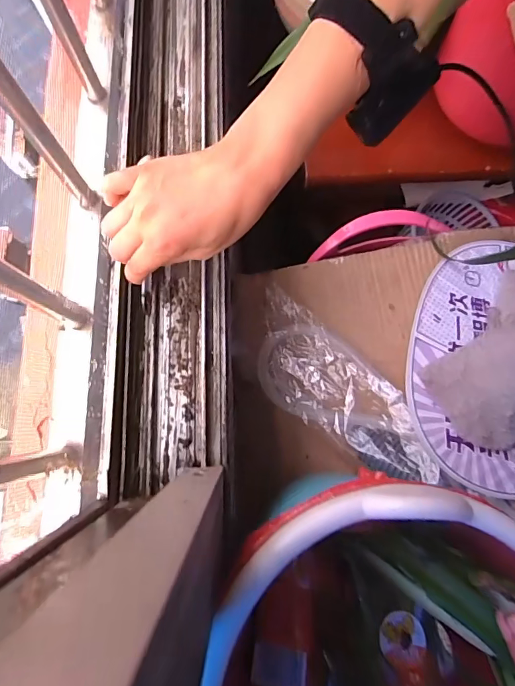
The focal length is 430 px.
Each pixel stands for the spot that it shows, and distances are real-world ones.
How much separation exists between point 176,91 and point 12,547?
47.3 cm

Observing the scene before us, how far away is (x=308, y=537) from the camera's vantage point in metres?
0.249

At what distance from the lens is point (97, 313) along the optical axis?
35.0 cm

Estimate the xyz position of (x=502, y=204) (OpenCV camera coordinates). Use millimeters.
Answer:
(425, -243, 724)

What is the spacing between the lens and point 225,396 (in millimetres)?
386

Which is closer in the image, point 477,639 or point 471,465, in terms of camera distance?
point 477,639

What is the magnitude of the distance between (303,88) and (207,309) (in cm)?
20.1

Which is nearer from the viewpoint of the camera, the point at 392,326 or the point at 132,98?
the point at 132,98

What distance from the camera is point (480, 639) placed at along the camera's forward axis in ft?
0.950

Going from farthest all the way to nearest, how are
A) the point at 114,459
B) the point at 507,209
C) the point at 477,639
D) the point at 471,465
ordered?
the point at 507,209 > the point at 471,465 > the point at 114,459 > the point at 477,639

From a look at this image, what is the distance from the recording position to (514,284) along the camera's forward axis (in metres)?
0.455

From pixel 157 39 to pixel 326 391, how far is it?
1.462 ft

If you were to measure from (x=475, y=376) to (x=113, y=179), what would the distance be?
0.372 meters

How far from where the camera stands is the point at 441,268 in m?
0.478

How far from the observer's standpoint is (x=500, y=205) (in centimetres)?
71.7

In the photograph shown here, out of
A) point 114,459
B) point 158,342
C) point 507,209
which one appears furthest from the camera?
point 507,209

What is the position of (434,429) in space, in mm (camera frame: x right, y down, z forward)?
(179, 86, 443)

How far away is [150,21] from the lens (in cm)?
42.6

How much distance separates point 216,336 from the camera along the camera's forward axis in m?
0.392

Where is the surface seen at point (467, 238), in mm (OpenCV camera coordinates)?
(251, -127, 502)

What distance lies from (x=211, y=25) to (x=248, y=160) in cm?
26.9

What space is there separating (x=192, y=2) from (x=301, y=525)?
0.528m

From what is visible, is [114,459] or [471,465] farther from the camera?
[471,465]
